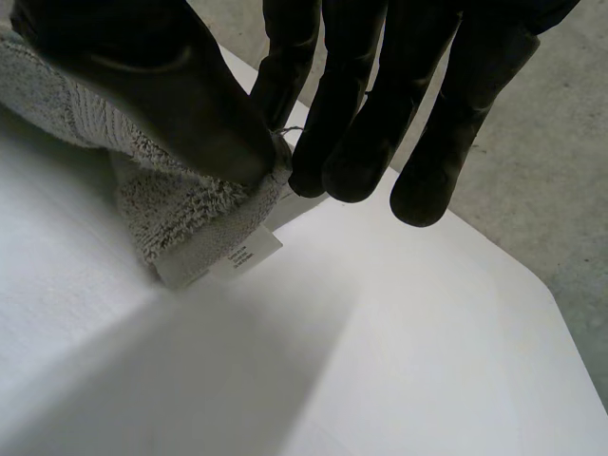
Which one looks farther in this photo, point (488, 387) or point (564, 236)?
point (564, 236)

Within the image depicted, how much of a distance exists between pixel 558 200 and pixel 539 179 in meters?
0.047

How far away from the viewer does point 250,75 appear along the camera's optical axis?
673 mm

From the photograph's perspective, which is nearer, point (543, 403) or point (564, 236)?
point (543, 403)

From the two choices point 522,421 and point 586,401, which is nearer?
point 522,421

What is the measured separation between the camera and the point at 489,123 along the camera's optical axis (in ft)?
1.943

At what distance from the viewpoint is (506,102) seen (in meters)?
0.574

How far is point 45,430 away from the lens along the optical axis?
0.419 ft

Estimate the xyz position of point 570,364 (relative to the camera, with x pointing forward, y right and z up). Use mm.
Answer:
(416, 303, -157)

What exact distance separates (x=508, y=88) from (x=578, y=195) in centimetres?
19.9

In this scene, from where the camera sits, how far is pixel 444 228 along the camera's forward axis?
0.533 m

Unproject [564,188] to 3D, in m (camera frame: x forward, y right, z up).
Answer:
(0.582, 0.415, 0.057)

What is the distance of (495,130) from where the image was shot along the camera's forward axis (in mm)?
592

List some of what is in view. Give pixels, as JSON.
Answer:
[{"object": "towel", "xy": [181, 214]}, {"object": "white label", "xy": [245, 257]}]

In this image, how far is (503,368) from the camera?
319mm

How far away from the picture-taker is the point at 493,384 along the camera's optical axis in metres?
0.292

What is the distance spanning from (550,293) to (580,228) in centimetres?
11.6

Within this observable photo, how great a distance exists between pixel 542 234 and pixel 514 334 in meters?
0.310
